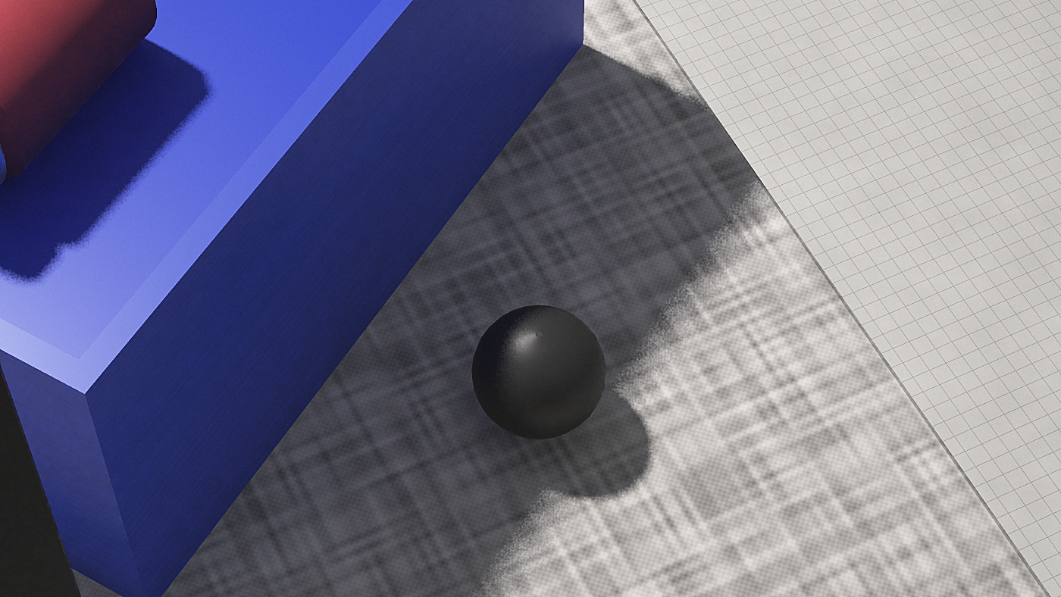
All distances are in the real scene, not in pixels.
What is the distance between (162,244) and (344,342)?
0.075 m

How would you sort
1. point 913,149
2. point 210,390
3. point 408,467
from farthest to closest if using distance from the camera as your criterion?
1. point 913,149
2. point 408,467
3. point 210,390

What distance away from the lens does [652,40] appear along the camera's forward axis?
2.641 ft

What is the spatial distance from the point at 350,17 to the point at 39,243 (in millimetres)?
140

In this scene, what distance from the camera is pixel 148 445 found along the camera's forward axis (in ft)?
2.048

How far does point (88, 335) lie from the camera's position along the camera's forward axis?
0.729 meters

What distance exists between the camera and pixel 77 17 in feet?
2.434

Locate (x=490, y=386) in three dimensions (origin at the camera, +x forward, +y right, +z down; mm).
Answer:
(686, -12, 27)

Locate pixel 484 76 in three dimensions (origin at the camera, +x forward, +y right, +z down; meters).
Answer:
(0.732, -0.015, -0.072)

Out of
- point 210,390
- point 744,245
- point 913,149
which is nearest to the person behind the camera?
point 210,390

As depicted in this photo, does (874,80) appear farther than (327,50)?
Yes

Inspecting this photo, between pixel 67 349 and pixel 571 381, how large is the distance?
0.547ft

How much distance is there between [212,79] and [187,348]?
0.193 meters

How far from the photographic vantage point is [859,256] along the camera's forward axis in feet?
4.947

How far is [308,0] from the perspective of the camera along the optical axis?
31.97 inches

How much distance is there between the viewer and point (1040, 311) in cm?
148.2

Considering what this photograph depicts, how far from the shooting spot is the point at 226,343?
0.641 m

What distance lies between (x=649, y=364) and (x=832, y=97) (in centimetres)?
89.3

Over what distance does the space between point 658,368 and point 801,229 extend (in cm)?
81.1

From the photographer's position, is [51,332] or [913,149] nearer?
[51,332]

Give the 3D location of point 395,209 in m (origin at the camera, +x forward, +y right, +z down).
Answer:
(0.713, -0.042, -0.028)

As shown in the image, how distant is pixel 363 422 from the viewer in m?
0.713

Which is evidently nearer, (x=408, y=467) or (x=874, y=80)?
(x=408, y=467)
